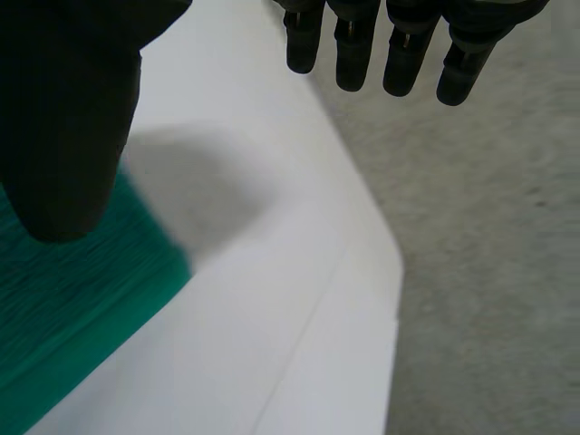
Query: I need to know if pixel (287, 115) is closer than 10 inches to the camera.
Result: No
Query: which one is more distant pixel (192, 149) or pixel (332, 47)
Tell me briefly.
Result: pixel (332, 47)
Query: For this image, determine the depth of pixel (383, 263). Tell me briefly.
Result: About 19.5 inches from the camera.
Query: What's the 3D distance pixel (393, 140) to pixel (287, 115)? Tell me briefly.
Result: That's roughly 8.0 inches.
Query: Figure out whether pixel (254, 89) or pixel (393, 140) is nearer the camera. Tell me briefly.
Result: Pixel (254, 89), it seems.
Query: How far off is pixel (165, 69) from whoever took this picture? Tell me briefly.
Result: Roughly 9.9 inches.
